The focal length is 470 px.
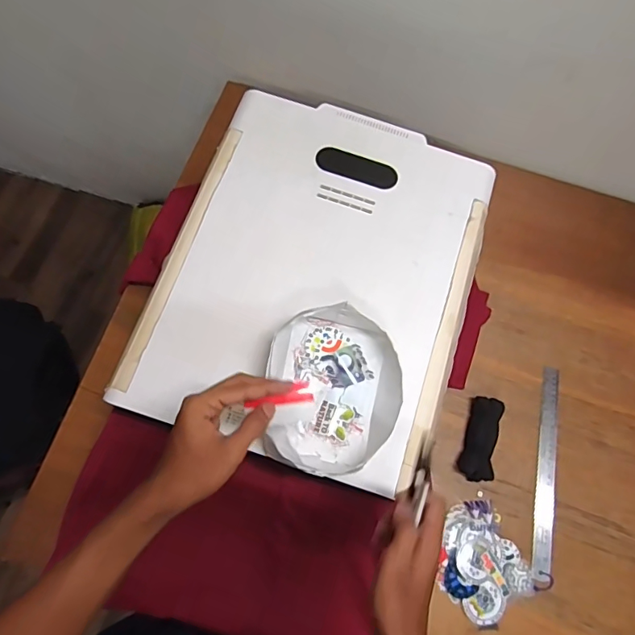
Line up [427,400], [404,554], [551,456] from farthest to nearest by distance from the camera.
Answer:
1. [551,456]
2. [427,400]
3. [404,554]

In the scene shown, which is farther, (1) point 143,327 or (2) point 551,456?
(2) point 551,456

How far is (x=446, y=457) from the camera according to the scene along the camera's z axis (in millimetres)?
748

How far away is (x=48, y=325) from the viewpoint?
41.06 inches

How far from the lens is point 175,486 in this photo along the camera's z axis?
1.302 ft

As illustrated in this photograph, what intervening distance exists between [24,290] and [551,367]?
1.614 metres

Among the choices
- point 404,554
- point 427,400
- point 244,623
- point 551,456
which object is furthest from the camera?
point 551,456

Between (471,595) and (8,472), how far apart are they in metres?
1.004

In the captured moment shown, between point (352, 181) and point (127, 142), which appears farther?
point (127, 142)

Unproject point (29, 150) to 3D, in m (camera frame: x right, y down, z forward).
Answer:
(-1.314, -0.763, 2.145)

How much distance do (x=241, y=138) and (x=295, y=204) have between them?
131mm

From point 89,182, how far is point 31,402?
5.344 ft

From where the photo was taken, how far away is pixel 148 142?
232.0 centimetres

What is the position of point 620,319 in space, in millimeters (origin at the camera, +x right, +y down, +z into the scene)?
(537, 4, 832)

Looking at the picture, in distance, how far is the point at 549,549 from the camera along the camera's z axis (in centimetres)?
71.4

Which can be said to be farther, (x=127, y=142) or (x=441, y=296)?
(x=127, y=142)

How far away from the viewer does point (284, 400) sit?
0.469 metres

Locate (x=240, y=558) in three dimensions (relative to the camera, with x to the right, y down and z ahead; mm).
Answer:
(-113, 355, 692)

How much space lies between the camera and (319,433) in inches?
22.45

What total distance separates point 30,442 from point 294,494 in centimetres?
73.2

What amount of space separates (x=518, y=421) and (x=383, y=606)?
46.3 cm

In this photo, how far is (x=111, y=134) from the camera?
7.326 ft

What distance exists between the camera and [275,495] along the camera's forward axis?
0.708m
